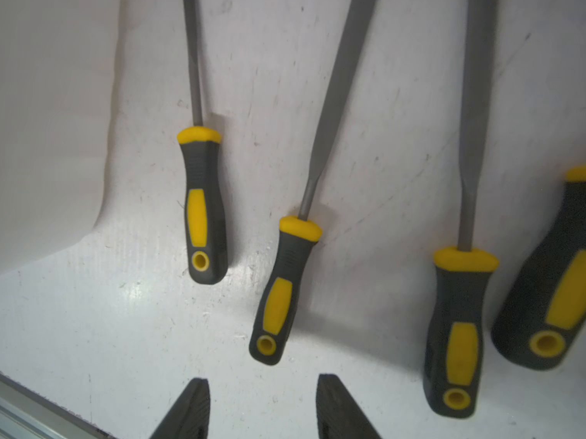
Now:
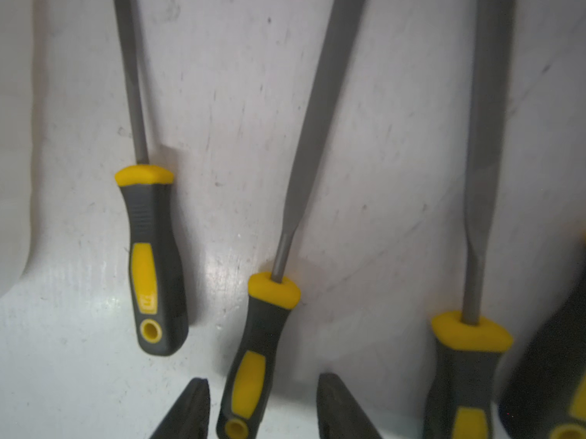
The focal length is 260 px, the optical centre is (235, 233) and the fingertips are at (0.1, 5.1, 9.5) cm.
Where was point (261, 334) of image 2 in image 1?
[289, 263]
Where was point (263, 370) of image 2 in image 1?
[290, 293]
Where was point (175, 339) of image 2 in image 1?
[219, 270]
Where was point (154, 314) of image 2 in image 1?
[204, 247]
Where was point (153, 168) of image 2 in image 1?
[206, 128]
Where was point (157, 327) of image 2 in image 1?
[205, 258]
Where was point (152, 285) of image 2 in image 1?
[203, 222]
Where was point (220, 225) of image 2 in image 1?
[256, 178]
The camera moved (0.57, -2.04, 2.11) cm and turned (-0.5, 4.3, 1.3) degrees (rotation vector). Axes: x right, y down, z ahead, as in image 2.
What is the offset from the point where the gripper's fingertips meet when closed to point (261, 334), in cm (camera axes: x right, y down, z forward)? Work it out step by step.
Match in image 1: (289, 263)
Lens distortion: small
Corrected for the turn = (289, 263) rotated by (0.5, -4.3, -1.3) degrees = (270, 259)
Parallax in y = 259 - 334 = -75 px
Pixels from centre = 259 - 233 = 26 px
Depth = (focal length * move down - pixels from centre * move ahead) / parallax = (260 * (-2.04) - 26 * 2.11) / (-75) = (-530.4 - 54.86) / (-75) = -585.26 / (-75) = 7.8 cm
Right of the camera ~ 0.8 cm
Down from the camera ~ 2.8 cm
From the fingertips = (right, down, depth) - fingertips = (0.8, 2.8, 7.8) - (0.1, 5.1, 9.5) = (0.7, -2.3, -1.7) cm
Between the fingers? no
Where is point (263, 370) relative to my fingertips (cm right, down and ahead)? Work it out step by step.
Match in image 1: (290, 293)
Lens distortion: small
Corrected for the turn = (290, 293) rotated by (0.5, -4.3, -1.3) degrees = (271, 289)
Parallax in y = 289 - 370 = -81 px
Pixels from centre = 289 - 233 = 56 px
Depth = (focal length * move down - pixels from centre * move ahead) / parallax = (260 * (-2.04) - 56 * 2.11) / (-81) = (-530.4 - 118.16) / (-81) = -648.56 / (-81) = 8.0 cm
Right of the camera ~ 0.8 cm
Down from the camera ~ 3.9 cm
From the fingertips = (right, down, depth) - fingertips = (0.8, 3.9, 8.0) - (0.1, 5.1, 9.5) = (0.7, -1.2, -1.5) cm
Between the fingers? maybe
